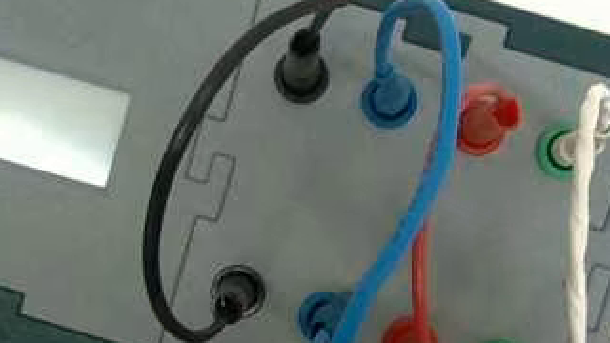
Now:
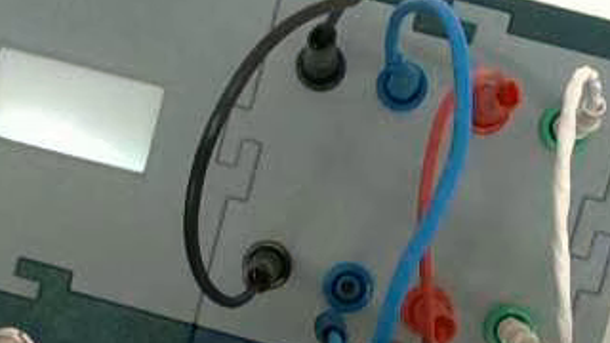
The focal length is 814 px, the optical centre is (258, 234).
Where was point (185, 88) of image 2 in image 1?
[153, 96]
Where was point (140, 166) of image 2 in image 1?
[100, 180]
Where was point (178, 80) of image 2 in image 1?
[145, 87]
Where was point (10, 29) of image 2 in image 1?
out of view
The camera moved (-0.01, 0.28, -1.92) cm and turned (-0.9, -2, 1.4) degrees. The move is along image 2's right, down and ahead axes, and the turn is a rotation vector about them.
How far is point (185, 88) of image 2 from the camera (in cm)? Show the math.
Same point in image 1: (153, 96)
Lens distortion: small
With the camera's turn undone = (153, 96) rotated by (0.9, 2, -1.4) degrees = (178, 86)
Disparity in x = 178 − 185 = -7 px, too small to triangulate
Estimated depth ≈ 22.4 cm
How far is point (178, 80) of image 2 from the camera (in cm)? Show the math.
Same point in image 1: (145, 87)
Lens distortion: small
With the camera's turn undone = (145, 87) rotated by (0.9, 2, -1.4) degrees = (170, 77)
Disparity in x = 170 − 178 = -8 px, too small to triangulate
Estimated depth ≈ 22.4 cm
